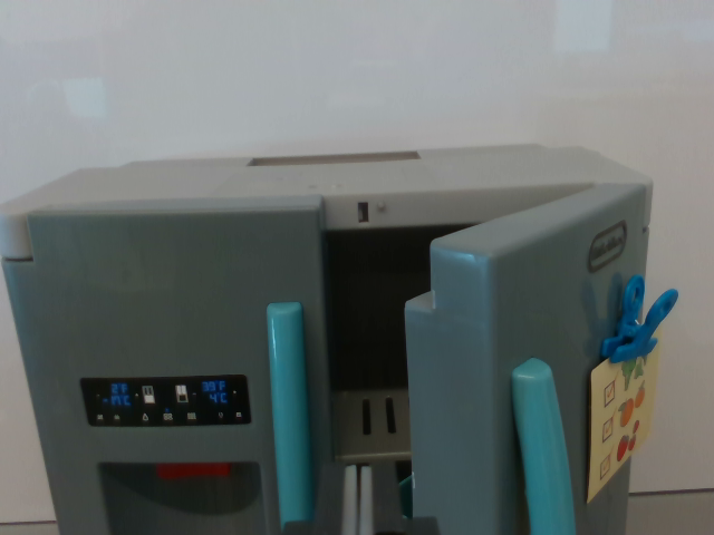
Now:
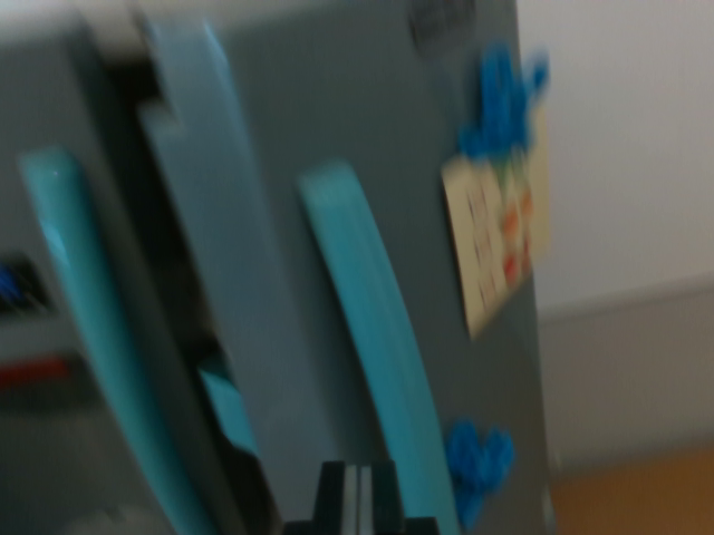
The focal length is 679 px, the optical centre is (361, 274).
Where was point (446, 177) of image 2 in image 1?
[593, 373]
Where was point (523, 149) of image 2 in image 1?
[644, 357]
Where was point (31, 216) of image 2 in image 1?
[256, 344]
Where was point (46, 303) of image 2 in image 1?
[245, 412]
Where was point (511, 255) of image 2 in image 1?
[624, 442]
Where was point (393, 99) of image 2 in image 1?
[570, 311]
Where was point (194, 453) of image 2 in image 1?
out of view
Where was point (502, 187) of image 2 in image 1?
[626, 386]
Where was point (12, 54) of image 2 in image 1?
[281, 226]
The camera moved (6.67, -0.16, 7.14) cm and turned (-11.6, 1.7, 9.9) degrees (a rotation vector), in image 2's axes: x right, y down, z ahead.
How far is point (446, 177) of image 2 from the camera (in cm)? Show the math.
In image 1: (593, 373)
Lens distortion: small
Corrected for the turn = (593, 373) rotated by (11.6, -1.7, -9.9) degrees = (572, 196)
Disparity in x = 572 - 446 = 126 px
Pixels from centre = 572 - 361 = 211 px
Depth = (focal length · move right - pixels from centre · move ahead) / disparity = (679 · 6.67 - 211 · 7.14) / 126 = (4528.93 - 1506.54) / 126 = 3022.39 / 126 = 24.0 cm
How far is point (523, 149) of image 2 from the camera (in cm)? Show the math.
In image 1: (644, 357)
Lens distortion: small
Corrected for the turn = (644, 357) rotated by (11.6, -1.7, -9.9) degrees = (620, 172)
Disparity in x = 620 - 523 = 97 px
Pixels from centre = 620 - 361 = 259 px
Depth = (focal length · move right - pixels from centre · move ahead) / disparity = (679 · 6.67 - 259 · 7.14) / 97 = (4528.93 - 1849.26) / 97 = 2679.67 / 97 = 27.6 cm
